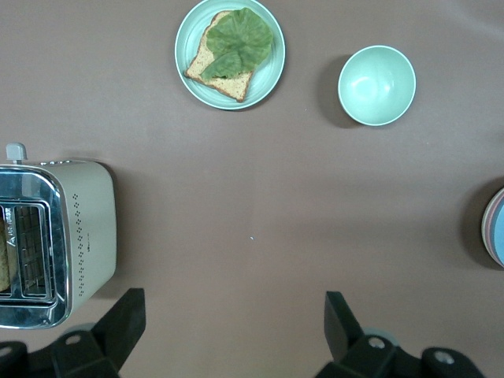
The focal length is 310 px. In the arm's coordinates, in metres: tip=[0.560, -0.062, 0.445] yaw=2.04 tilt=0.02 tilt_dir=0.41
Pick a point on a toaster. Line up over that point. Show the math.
Toaster: pixel (56, 240)
Where the gripper would land: (249, 198)
Offset right in the image: about -0.278 m
Offset up in the image: about -0.032 m
Image right, in the arm's axes = (cos(yaw), sin(yaw)) = (cos(2.04), sin(2.04)) = (-0.452, 0.892)
Image up, in the arm's axes = (-sin(yaw), cos(yaw)) = (-0.892, -0.452)
Move = offset right * image right + offset up * image up = -0.278 * (-0.452, 0.892) + (-0.032) * (-0.892, -0.452) = (0.154, -0.234) m
Goal = tip + move = (0.560, -0.062) + (0.154, -0.234) = (0.714, -0.296) m
Distance to move = sqrt(0.154^2 + (-0.234)^2) = 0.280 m
Lined up already (within 0.02 m)? 0.280 >= 0.02, so no
